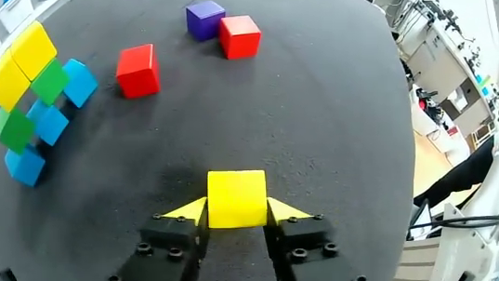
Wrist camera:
<question>Which side of the red cube located at (x=137, y=70), left or right in the image, would need padding to protect it from a sideways knock against the yellow cube located at (x=237, y=194)? Return JSON.</question>
<answer>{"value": "right"}</answer>
<question>If I stand where the camera is, which way do I move my hand to go from the yellow cube located at (x=237, y=194) to the red cube located at (x=137, y=70), right or left? Return JSON.</question>
<answer>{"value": "left"}</answer>
<question>Does the purple cube located at (x=203, y=15) miss out on being the more distant of it and the yellow cube located at (x=237, y=194) from the lens? Return JSON.</question>
<answer>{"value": "no"}</answer>
<question>Someone ordered these by distance from the lens, farthest first: the yellow cube located at (x=237, y=194), then the purple cube located at (x=203, y=15). Is that wrong or correct? Return JSON.</question>
<answer>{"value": "wrong"}</answer>
<question>After mirroring the image top-to-bottom, which would appear higher, the purple cube located at (x=203, y=15) or the red cube located at (x=137, y=70)? Return JSON.</question>
<answer>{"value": "the red cube"}</answer>
